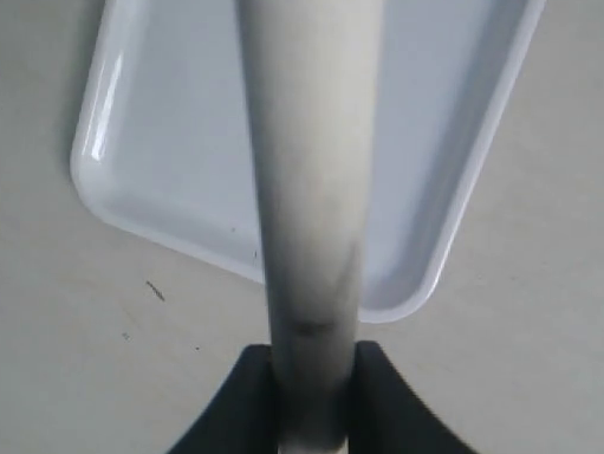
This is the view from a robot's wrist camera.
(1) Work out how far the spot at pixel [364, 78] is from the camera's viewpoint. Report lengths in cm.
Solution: 6.6 centimeters or so.
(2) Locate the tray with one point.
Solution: [162, 120]
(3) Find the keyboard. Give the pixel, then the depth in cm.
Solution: I can't spot any keyboard.
